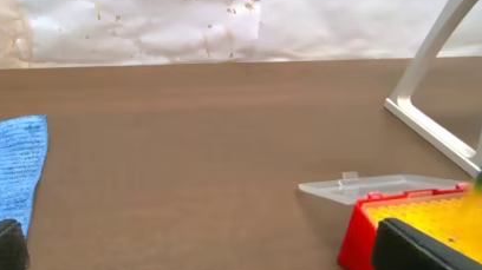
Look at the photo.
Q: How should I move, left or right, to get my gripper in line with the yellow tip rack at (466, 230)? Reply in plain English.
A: It's right for the yellow tip rack at (466, 230).
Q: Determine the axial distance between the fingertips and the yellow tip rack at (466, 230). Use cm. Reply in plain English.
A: Still 13.9 cm.
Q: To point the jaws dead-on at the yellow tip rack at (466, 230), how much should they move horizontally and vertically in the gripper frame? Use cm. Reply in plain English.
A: It's 18.4 cm to the right and 12.5 cm down.
